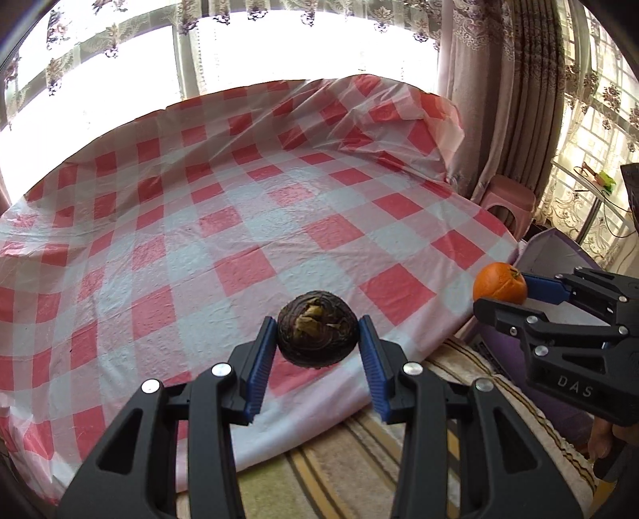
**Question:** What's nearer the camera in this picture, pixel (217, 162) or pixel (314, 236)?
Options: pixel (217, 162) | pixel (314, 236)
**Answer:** pixel (314, 236)

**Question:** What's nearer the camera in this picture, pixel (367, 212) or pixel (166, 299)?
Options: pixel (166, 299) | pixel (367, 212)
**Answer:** pixel (166, 299)

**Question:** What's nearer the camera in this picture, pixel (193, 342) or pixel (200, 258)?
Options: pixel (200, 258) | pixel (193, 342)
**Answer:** pixel (193, 342)

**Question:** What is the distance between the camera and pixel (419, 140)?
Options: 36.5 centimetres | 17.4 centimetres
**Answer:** 36.5 centimetres

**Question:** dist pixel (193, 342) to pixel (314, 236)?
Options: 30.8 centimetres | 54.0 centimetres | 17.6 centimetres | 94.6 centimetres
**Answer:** 17.6 centimetres

